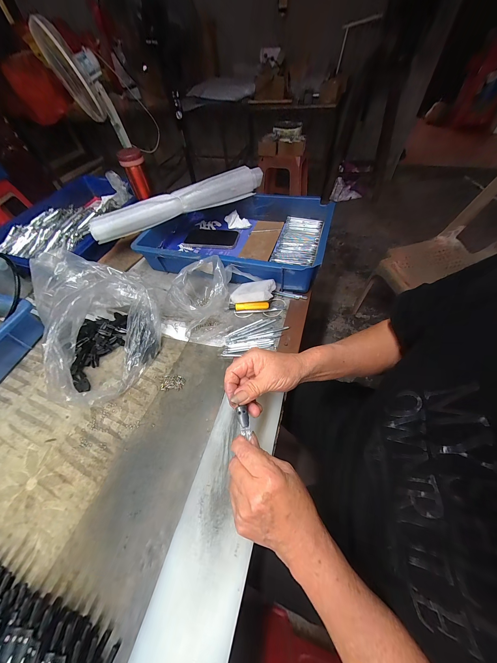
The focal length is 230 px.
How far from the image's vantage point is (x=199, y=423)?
351 millimetres

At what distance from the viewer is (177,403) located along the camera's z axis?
1.220ft

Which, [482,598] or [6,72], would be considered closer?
[482,598]

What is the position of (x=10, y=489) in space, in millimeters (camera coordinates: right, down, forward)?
(-336, 223, 318)

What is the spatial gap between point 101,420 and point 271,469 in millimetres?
304

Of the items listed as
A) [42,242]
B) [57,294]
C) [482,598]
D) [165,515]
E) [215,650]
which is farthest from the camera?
[42,242]

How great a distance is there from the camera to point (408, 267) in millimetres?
817

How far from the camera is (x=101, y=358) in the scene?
0.432 m

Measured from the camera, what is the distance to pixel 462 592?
0.482 ft

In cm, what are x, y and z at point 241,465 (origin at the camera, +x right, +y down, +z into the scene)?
(-0.7, 13.5, 22.8)

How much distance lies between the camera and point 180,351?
0.430m

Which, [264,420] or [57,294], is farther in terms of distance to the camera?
[57,294]

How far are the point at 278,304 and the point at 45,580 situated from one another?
0.505 meters

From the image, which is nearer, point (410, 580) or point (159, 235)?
point (410, 580)

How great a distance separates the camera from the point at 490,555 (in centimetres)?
14.2

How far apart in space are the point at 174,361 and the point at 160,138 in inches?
75.31

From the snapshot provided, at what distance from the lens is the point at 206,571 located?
25.3cm

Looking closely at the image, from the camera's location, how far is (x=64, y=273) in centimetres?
39.1

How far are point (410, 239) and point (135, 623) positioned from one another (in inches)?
76.58

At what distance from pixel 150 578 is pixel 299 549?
0.613 feet

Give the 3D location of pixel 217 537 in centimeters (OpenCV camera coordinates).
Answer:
(-3.6, 24.4, 26.7)

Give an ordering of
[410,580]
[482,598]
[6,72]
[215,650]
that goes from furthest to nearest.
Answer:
[6,72] → [215,650] → [410,580] → [482,598]

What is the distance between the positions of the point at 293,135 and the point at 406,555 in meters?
1.728
